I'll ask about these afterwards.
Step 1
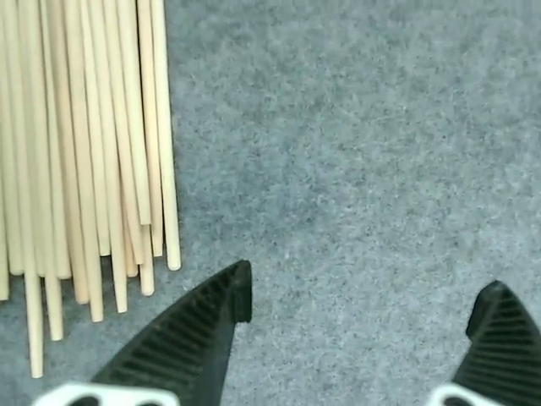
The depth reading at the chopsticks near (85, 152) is 16.3 cm.
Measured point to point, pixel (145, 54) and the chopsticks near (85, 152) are 5.0 cm apart.
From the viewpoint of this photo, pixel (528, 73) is 18.8 cm away.
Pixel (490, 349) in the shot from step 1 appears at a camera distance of 8.9 cm.
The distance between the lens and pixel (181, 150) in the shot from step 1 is 17.3 cm.
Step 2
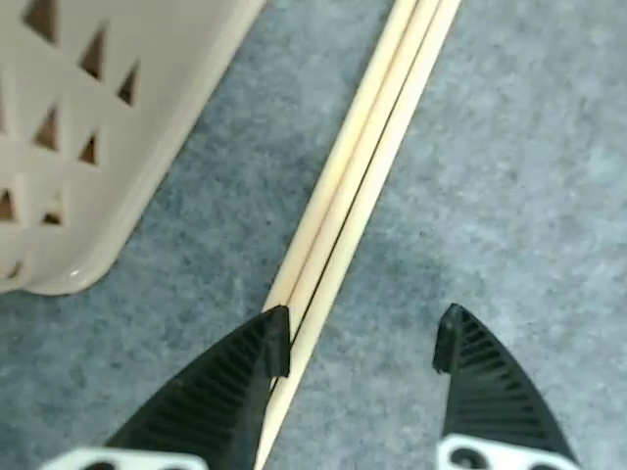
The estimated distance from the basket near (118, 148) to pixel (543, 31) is 12.7 cm.
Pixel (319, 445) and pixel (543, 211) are 9.5 cm apart.
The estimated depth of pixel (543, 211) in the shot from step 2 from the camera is 13.3 cm.
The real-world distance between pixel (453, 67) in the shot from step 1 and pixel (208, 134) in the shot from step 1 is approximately 12.1 cm.
